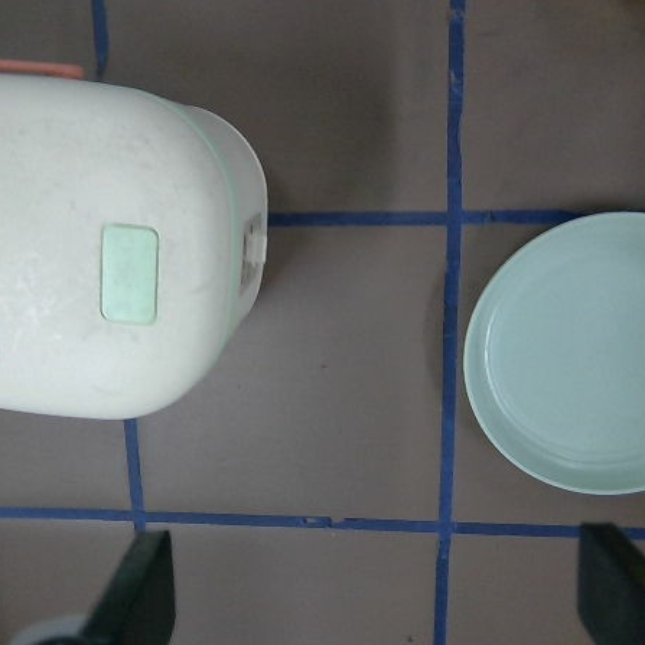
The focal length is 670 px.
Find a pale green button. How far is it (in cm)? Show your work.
Location: (127, 247)
Edge pixels: (128, 322), (130, 225)
Apparent size = √((130 − 128)² + (322 − 225)²) = 97 px
Actual size ≈ 4.5 cm
Depth = focal length × actual size ÷ apparent size = 670 × 4.5 ÷ 97 = 31.1 cm
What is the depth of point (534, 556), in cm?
52.1
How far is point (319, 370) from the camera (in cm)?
50.2
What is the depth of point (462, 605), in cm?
53.5
